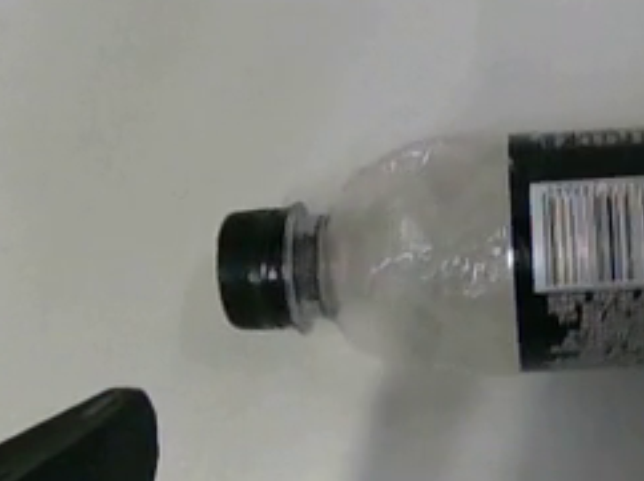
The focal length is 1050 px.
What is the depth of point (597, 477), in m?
0.273
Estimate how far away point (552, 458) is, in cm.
27.4
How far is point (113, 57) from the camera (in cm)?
29.9
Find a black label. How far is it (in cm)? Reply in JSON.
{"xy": [602, 200], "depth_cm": 22.9}
